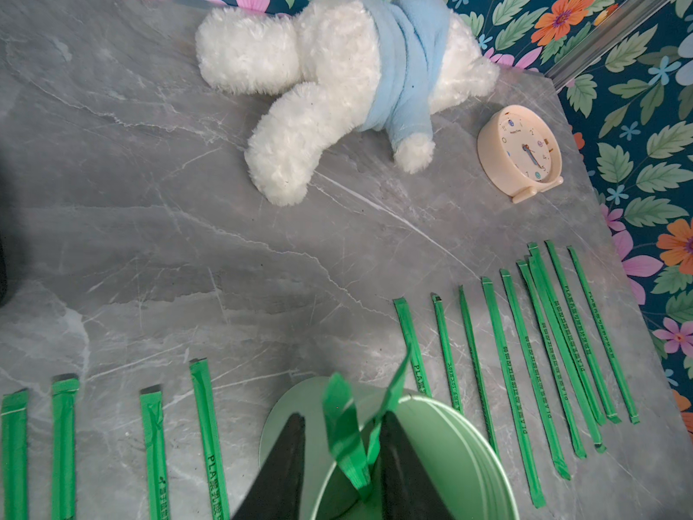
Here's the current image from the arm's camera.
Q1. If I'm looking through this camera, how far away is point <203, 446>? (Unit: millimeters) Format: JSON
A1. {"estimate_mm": 222}

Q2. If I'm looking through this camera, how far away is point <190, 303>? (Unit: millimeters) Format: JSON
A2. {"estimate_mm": 246}

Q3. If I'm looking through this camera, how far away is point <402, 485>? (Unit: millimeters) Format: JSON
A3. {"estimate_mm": 65}

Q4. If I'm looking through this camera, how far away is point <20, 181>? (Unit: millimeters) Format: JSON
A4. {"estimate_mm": 227}

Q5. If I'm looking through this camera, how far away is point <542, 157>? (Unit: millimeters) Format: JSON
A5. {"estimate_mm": 437}

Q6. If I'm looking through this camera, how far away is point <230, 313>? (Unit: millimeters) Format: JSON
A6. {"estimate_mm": 254}

